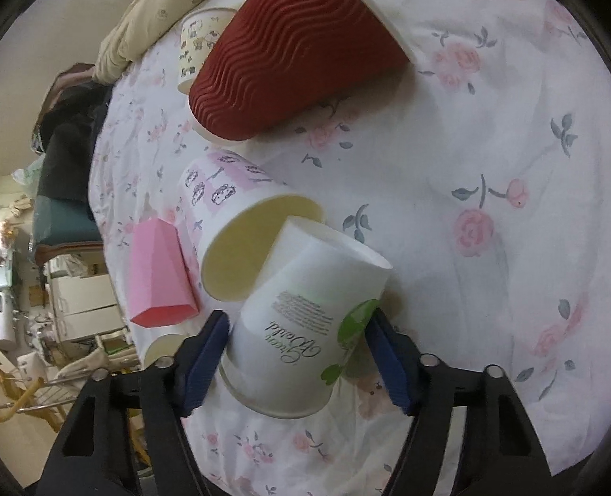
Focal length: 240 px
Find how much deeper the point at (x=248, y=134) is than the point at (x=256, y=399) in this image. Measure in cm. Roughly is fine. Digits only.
5
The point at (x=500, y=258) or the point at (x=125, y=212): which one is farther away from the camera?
point at (x=125, y=212)
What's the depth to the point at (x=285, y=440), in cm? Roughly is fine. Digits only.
16
